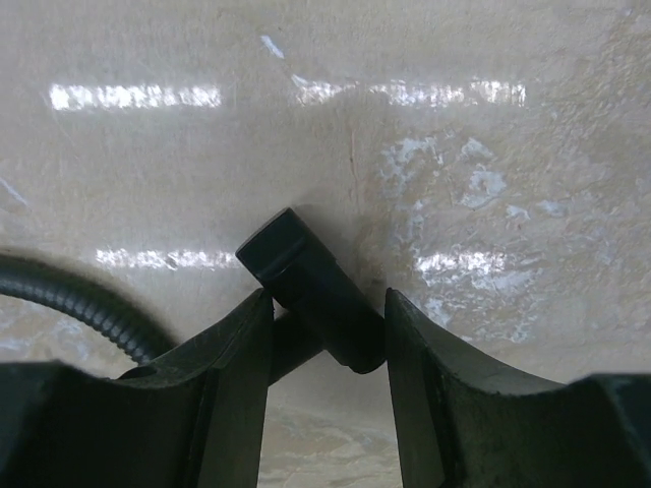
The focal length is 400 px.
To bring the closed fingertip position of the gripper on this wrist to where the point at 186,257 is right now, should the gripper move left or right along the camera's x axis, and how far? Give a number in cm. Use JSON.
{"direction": "left", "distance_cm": 5.6}

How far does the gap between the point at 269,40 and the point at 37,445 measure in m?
0.13

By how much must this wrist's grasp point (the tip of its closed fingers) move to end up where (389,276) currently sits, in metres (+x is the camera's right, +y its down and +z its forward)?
(0.023, -0.008, 0.007)

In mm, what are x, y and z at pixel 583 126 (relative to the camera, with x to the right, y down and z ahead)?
(87, -43, 138)

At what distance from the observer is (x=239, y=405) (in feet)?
0.30

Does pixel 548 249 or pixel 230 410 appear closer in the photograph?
pixel 230 410

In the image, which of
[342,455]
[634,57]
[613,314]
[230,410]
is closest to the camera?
[230,410]

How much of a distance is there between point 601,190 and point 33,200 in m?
0.21

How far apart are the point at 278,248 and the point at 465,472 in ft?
0.29

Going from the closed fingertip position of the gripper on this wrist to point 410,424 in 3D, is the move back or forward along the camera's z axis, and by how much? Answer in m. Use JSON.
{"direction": "back", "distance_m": 0.049}

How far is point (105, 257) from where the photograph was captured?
15.8cm

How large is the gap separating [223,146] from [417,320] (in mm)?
91

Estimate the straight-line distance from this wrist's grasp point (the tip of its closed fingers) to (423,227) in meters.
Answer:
0.04

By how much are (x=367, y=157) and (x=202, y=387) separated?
0.10 meters

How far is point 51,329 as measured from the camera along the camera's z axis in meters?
0.17

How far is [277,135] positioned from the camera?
0.466ft

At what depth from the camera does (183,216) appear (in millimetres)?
152

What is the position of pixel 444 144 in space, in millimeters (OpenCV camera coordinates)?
(39, -37, 141)

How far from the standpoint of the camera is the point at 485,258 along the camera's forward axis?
6.01 inches

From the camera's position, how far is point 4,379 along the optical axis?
0.03 meters

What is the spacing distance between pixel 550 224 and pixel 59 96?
0.18 m

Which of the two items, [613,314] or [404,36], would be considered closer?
[404,36]

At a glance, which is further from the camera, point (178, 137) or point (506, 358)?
point (506, 358)

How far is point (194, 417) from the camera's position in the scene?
63mm

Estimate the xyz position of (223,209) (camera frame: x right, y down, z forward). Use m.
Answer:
(-0.042, -0.015, 0.151)

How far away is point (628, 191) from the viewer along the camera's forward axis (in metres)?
0.14

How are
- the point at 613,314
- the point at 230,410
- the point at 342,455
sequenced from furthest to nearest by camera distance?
the point at 342,455 → the point at 613,314 → the point at 230,410
